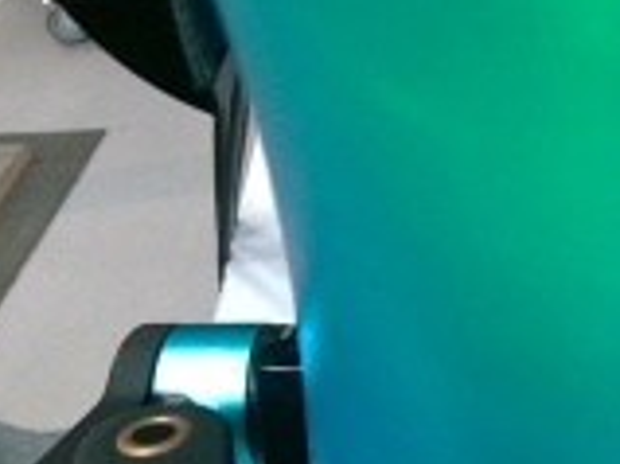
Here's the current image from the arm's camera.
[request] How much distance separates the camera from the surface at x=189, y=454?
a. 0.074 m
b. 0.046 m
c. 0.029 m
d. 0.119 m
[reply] a. 0.074 m
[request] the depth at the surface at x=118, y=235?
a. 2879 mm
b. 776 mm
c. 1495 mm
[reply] c. 1495 mm
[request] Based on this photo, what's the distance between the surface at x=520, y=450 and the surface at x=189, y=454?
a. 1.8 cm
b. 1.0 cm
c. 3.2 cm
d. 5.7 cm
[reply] c. 3.2 cm
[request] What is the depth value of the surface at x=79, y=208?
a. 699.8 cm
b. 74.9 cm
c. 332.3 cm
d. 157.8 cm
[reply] d. 157.8 cm
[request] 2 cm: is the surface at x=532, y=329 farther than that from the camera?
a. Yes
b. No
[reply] a. Yes
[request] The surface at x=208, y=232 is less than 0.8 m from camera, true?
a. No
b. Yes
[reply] a. No
